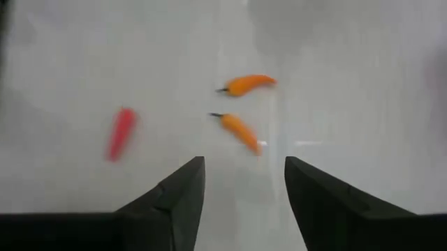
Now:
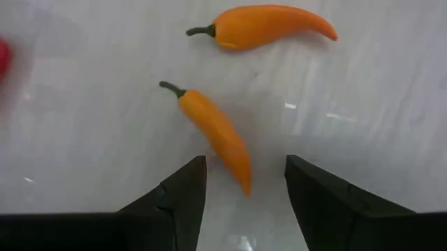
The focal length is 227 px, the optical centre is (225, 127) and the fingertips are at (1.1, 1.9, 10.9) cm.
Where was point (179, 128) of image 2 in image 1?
[218, 138]
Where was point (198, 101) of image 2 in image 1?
[231, 119]
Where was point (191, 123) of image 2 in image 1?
[227, 133]
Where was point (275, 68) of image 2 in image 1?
[254, 102]
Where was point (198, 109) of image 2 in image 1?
[231, 122]
